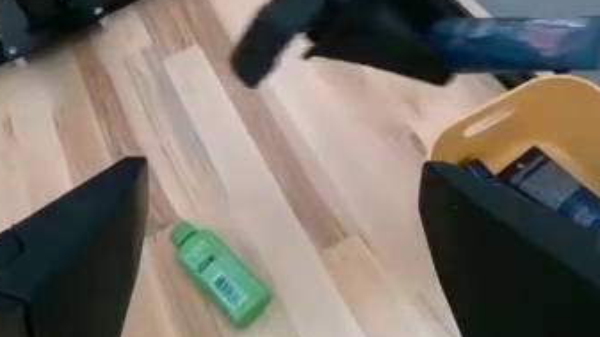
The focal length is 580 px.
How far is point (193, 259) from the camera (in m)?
0.472
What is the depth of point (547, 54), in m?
0.277
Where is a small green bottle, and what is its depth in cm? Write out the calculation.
Position in the image: (223, 279)
Endpoints: (173, 226), (257, 314)
Size in pixels = sqrt((257 - 173)^2 + (314 - 226)^2) = 122 px
Physical size ≈ 10.3 cm
Depth = focal length * physical size / size in pixels = 580 * 10.3 / 122 = 49.0 cm
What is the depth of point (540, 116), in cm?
46.6
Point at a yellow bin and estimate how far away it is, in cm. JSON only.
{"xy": [559, 116], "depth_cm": 46.0}
